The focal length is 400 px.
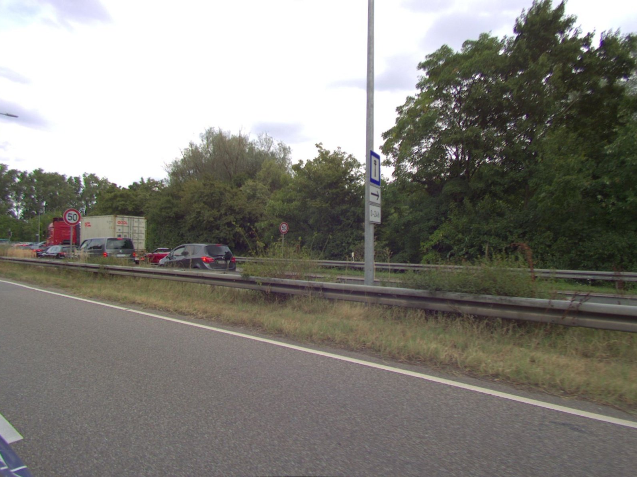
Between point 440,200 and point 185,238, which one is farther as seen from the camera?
point 185,238

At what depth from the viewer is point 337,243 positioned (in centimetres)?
2887

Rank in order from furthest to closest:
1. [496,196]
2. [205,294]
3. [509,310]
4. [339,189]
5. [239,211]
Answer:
[239,211] → [339,189] → [496,196] → [205,294] → [509,310]

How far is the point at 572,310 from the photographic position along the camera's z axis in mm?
4976

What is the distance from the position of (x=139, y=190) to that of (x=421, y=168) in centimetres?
5156

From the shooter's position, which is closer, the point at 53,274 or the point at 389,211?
the point at 53,274

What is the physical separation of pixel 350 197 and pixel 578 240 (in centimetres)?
1444

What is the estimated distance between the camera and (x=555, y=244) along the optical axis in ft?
66.0

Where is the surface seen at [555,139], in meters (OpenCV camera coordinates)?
(11.08, -4.51, 19.16)

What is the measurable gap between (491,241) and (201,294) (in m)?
17.1

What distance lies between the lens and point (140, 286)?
12.1 m

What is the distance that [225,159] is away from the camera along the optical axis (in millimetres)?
53008

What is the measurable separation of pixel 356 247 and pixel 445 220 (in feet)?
20.5

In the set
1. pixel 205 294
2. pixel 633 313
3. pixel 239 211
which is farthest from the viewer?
pixel 239 211

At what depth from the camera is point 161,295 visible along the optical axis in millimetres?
10564

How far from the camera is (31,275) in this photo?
59.1ft

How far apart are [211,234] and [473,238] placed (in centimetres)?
2462

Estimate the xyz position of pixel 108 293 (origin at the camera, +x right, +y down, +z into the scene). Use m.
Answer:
(-5.64, 1.43, 10.41)

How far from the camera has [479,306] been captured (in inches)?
224

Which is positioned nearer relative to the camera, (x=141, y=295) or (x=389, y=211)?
(x=141, y=295)

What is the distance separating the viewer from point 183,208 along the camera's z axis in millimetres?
42374

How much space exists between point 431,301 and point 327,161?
91.2 ft

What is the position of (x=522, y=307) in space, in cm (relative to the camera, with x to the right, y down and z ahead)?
(270, 90, 540)
